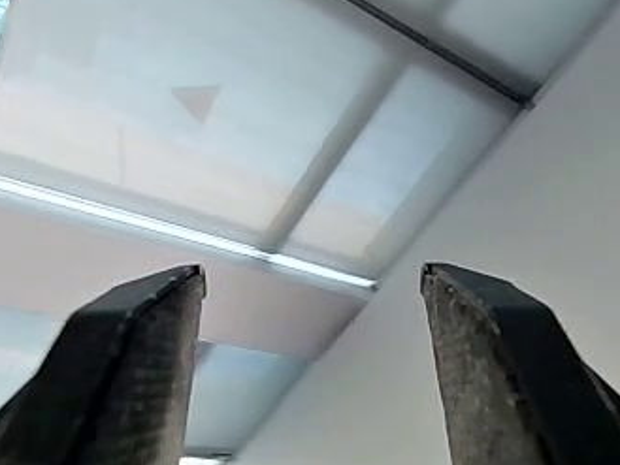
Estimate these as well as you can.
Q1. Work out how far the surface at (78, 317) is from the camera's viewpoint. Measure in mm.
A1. 71

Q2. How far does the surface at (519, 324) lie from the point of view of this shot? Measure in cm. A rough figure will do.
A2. 7

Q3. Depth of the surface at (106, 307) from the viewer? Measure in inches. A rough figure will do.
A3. 3

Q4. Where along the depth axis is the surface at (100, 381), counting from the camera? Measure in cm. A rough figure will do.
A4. 6

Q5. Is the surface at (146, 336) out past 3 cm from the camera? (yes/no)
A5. yes

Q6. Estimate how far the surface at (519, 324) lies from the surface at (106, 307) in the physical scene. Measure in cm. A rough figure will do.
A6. 5

